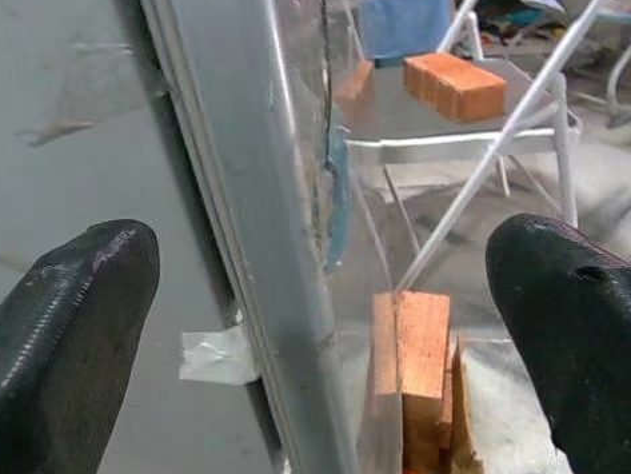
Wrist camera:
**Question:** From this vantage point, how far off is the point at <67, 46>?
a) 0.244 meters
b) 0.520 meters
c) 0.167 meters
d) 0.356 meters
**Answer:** c) 0.167 meters

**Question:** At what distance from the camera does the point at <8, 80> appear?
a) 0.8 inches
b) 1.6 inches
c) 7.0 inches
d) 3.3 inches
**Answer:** c) 7.0 inches

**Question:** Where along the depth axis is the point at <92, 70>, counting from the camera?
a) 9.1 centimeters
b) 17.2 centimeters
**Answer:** b) 17.2 centimeters

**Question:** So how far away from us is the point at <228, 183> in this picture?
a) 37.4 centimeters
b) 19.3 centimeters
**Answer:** b) 19.3 centimeters

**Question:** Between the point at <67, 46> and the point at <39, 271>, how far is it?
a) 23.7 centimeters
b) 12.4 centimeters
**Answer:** b) 12.4 centimeters

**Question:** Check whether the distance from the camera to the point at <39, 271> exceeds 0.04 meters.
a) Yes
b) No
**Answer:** a) Yes

